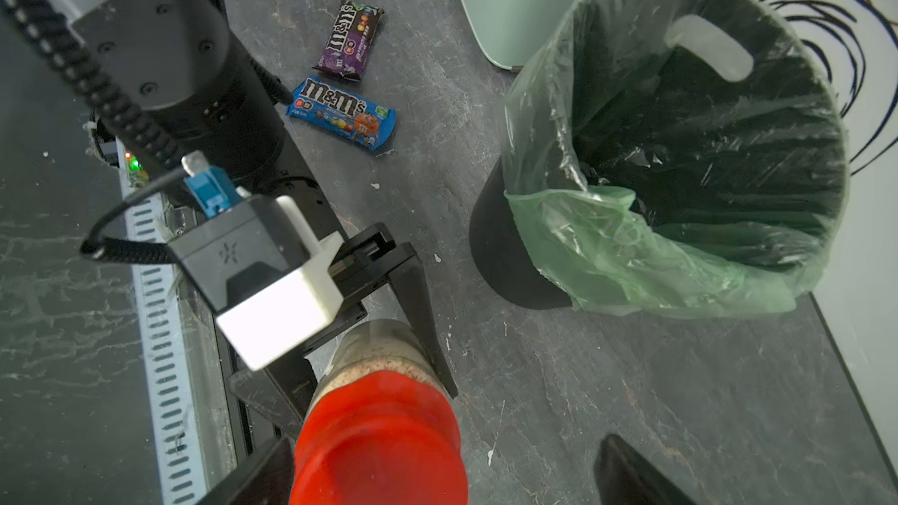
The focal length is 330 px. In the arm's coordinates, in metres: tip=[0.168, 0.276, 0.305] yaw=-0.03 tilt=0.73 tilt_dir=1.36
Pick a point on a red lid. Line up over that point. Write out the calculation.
Red lid: pixel (378, 467)
Where the gripper would land: (434, 431)
Error right in the picture ≈ -0.019 m
Error up in the picture ≈ -0.011 m
Picture right, in the arm's axes = (cos(yaw), sin(yaw)) = (cos(-0.03), sin(-0.03)) = (1.000, -0.030)
Picture up, in the arm's axes = (-sin(yaw), cos(yaw)) = (0.030, 1.000)
Move = error right * picture right + error up * picture up = -0.019 * (1.000, -0.030) + (-0.011) * (0.030, 1.000) = (-0.019, -0.010) m
Target = tip + move = (0.168, 0.276) + (-0.019, -0.010) = (0.149, 0.266) m
Distance to move = sqrt((-0.019)^2 + (-0.010)^2) = 0.021 m
Lined up already (within 0.02 m)? 0.021 >= 0.02, so no
